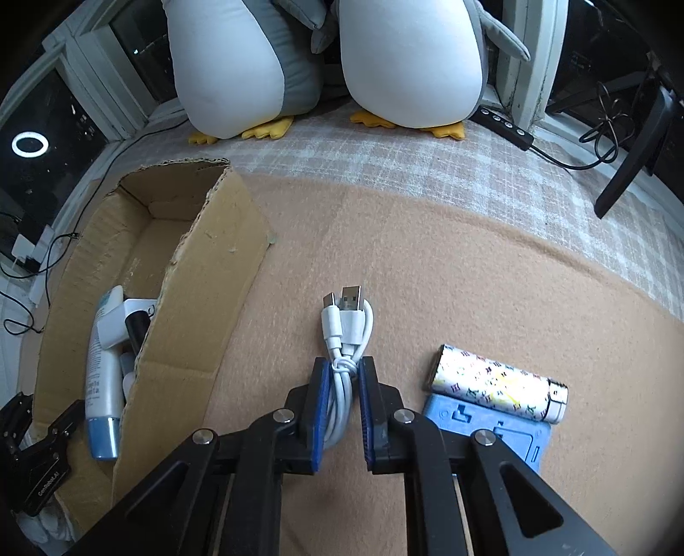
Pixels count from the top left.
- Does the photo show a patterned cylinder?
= Yes.
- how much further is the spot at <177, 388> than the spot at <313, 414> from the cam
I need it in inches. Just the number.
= 1.1
